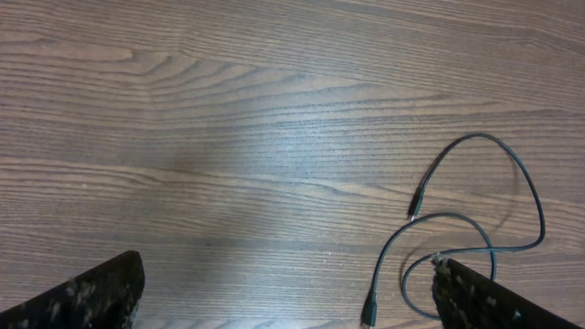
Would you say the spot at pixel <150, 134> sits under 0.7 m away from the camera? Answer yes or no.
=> Yes.
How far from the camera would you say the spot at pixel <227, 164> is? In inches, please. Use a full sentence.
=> Along the camera's viewing axis, the spot at pixel <227, 164> is 13.0 in out.
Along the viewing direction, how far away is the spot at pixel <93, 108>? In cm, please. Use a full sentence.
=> The spot at pixel <93, 108> is at a depth of 30.9 cm.
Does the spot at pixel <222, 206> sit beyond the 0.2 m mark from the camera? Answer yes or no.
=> Yes.
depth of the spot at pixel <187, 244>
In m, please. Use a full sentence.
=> The spot at pixel <187, 244> sits 0.324 m from the camera.
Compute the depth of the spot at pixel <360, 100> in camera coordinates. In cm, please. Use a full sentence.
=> The camera sees the spot at pixel <360, 100> at a depth of 35.5 cm.
